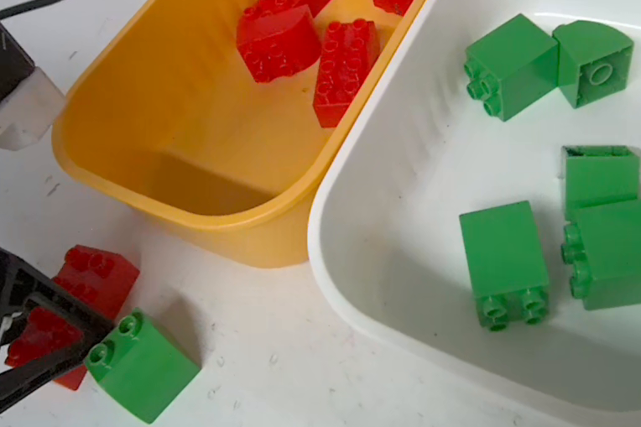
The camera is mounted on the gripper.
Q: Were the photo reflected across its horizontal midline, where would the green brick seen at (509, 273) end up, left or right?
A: right
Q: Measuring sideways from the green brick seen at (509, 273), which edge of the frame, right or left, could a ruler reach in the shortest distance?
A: right
